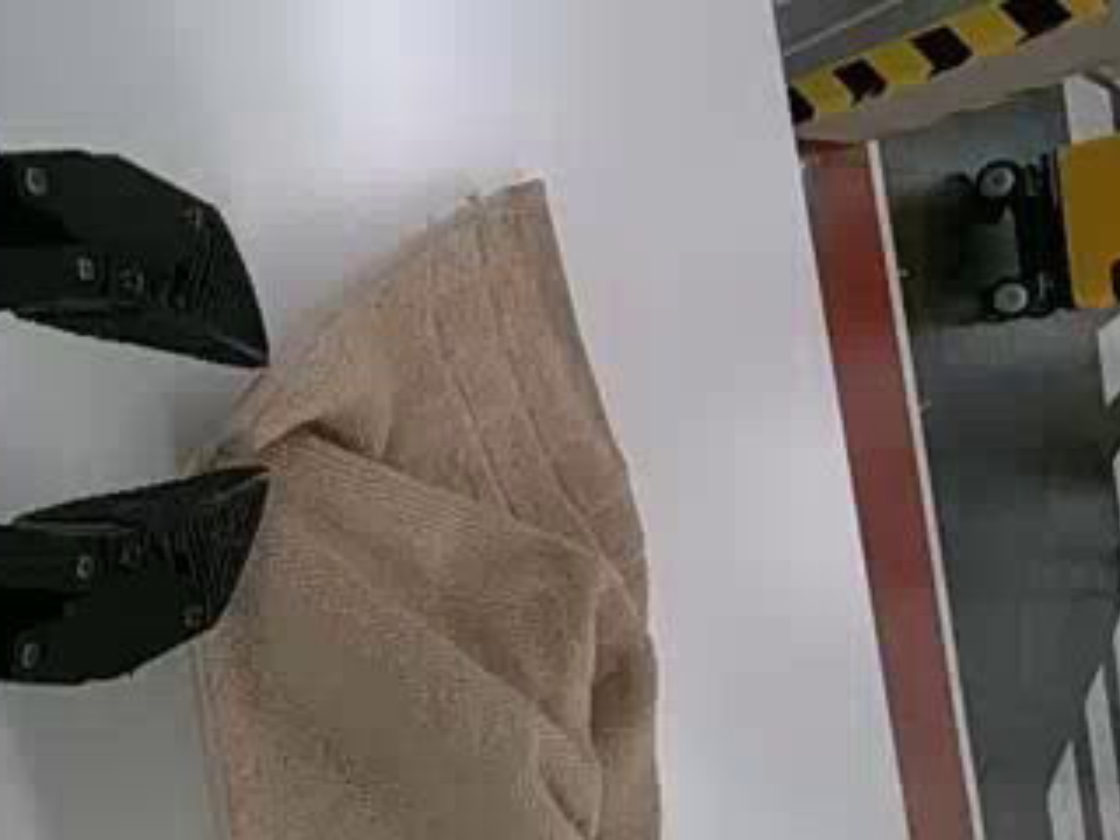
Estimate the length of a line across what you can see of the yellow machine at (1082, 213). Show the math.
True size ≈ 69.8 cm
Endpoints: (1073, 148), (1096, 307)
Size in pixels = √((1096 - 1073)² + (307 - 148)²) = 161 px
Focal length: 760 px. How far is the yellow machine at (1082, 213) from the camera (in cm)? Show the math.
Distance = focal length · true size / size in pixels = 760 · 69.8 / 161 = 329.5 cm
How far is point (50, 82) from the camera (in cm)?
21.6
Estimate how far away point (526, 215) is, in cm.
33.6
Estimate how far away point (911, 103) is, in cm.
208.9
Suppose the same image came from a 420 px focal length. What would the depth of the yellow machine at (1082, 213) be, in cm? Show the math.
Distance = focal length · true size / size in pixels = 420 · 69.8 / 161 = 182.1 cm
